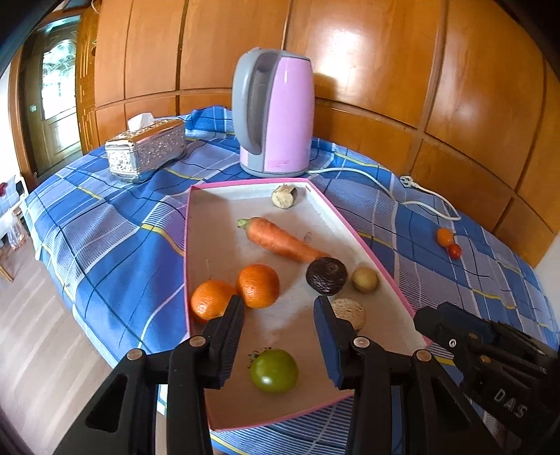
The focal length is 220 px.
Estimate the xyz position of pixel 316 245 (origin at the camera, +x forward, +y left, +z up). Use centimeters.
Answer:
(26.2, -4.7, -0.2)

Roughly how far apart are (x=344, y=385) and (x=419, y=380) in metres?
0.028

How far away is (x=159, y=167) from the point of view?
1.295 feet

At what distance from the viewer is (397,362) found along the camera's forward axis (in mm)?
66

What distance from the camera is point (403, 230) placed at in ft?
1.077

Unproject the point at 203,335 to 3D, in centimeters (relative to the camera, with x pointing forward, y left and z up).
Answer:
(8.1, 3.1, -3.8)

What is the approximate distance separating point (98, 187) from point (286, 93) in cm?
42.7

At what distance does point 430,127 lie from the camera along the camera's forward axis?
1.240 feet

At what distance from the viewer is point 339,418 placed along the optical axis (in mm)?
121

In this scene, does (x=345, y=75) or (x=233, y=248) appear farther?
(x=345, y=75)

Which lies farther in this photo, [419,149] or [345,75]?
[419,149]

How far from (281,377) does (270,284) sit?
0.078 metres

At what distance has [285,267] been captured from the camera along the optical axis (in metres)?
0.229

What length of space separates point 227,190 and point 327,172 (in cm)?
23.4

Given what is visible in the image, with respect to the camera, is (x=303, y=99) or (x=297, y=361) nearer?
(x=297, y=361)

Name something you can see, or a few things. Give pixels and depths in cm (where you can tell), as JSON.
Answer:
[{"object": "silver tissue box", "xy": [147, 152], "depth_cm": 34.0}, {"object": "pink-rimmed tray", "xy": [190, 244]}, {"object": "green tomato", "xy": [274, 370], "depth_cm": 12.2}, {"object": "carrot", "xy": [280, 242], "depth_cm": 22.9}, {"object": "cut stub", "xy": [350, 312], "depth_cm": 16.5}, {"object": "small yellow fruit", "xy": [365, 279], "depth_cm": 20.4}]

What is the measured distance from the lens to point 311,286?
0.664 ft

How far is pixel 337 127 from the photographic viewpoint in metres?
0.481
